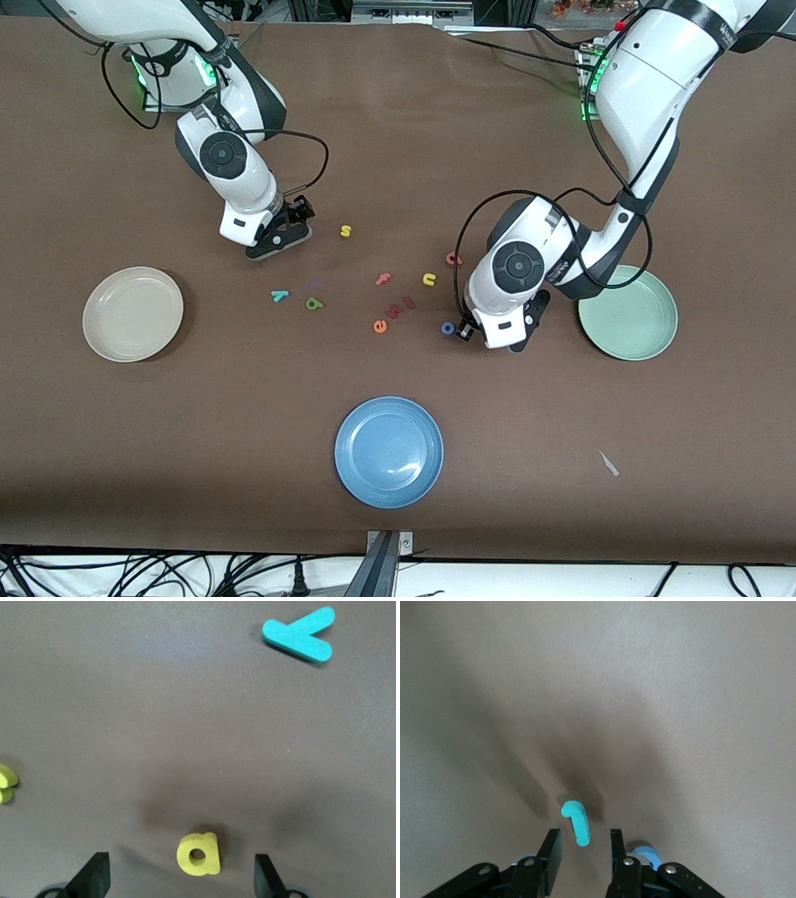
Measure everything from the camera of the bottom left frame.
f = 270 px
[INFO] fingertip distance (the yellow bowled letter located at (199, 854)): 1.1 cm
